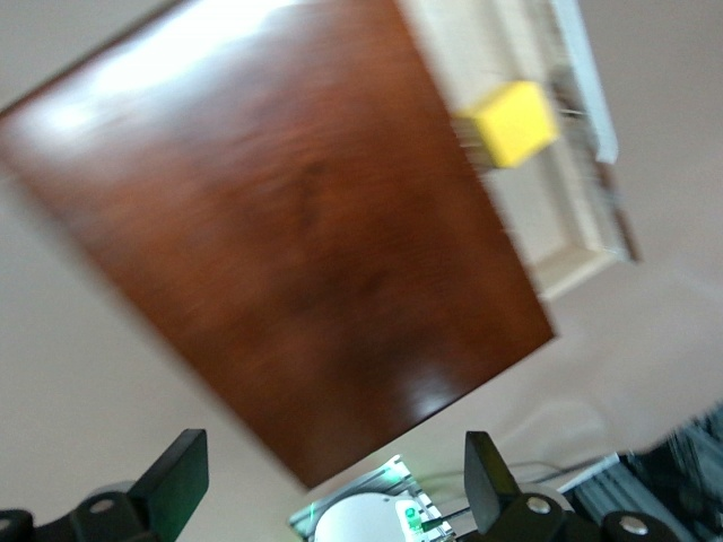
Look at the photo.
What's farther from the viewpoint: the drawer at pixel (565, 216) or the spot at pixel (615, 449)?
Answer:
spot at pixel (615, 449)
depth from camera for the spot at pixel (112, 68)
[cm] No need to be exact. Leave out the unit.
Answer:
24
Need to know the nearer one: the spot at pixel (459, 368) or the spot at pixel (92, 270).
Answer:
spot at pixel (92, 270)
The drawer at pixel (565, 216) and the spot at pixel (419, 333): distance, in cm? No need to be exact. Leave out the unit.
Answer:
34
How far apart, point to point, are the spot at pixel (615, 449) and the spot at pixel (268, 315), in cm? No need to be exact. Leave out the unit.
Answer:
72
Which one is closer to the lens, the spot at pixel (419, 333) or the spot at pixel (155, 318), in this image?
Answer:
spot at pixel (155, 318)
How far away from the viewer does the spot at pixel (268, 315) sit, in cm? No need to be exact. Leave out the unit.
Answer:
31
From the spot at pixel (92, 270), how far is the spot at pixel (459, 368), in cm? No need to be exact. Leave out the unit.
Answer:
28
